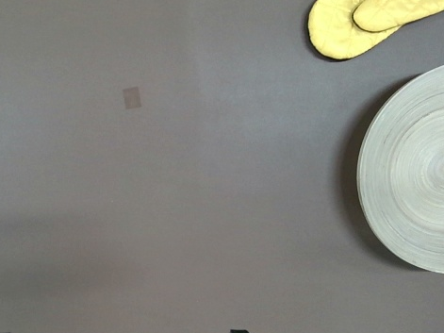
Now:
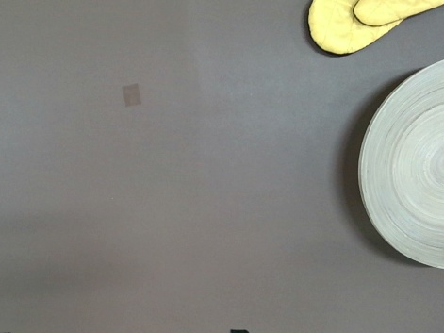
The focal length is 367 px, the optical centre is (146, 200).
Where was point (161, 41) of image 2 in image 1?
[162, 45]
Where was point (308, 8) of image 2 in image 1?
[308, 14]
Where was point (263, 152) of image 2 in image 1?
[262, 156]
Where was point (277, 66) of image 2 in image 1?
[277, 70]
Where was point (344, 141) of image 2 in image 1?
[343, 146]
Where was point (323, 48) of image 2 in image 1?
[323, 53]
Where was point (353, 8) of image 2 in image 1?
[353, 14]
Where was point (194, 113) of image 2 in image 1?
[194, 117]
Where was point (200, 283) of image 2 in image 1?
[199, 286]
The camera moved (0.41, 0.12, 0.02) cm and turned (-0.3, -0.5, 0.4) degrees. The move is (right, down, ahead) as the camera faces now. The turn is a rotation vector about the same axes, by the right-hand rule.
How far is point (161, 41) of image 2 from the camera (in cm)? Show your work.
Same point in image 1: (162, 45)
Lens distortion: small
Without the rotation = (162, 45) rotated by (0.3, 0.5, -0.4) degrees = (164, 43)
Shift in x = 164 - 161 = 3 px, too small to triangulate
Depth ≈ 53.1 cm
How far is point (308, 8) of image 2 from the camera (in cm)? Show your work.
Same point in image 1: (308, 14)
Lens distortion: small
Without the rotation = (308, 14) rotated by (0.3, 0.5, -0.4) degrees = (311, 10)
Shift in x = 311 - 308 = 3 px, too small to triangulate
Depth ≈ 51.7 cm
